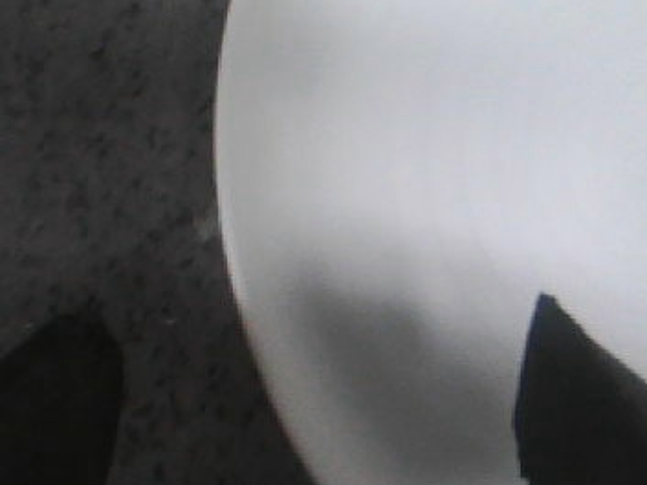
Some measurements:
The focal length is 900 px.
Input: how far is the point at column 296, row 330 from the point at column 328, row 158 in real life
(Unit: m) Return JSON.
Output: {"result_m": 0.033}
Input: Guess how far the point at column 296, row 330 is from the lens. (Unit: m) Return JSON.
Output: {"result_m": 0.156}
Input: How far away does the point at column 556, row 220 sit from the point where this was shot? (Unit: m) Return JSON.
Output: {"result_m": 0.177}
